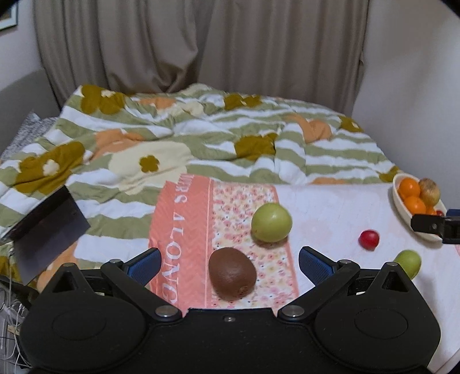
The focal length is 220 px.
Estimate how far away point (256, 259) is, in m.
0.273
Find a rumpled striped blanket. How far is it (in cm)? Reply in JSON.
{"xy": [201, 138], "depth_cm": 78.8}
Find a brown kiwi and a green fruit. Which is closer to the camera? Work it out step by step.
Brown kiwi: pixel (232, 272), depth ≈ 22.0 cm
Green fruit: pixel (271, 221), depth ≈ 26.8 cm
Depths: 22.0 < 26.8
Closer to the camera: brown kiwi
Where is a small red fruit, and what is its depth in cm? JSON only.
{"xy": [369, 239], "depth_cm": 27.8}
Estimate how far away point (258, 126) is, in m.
0.880
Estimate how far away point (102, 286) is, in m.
0.085
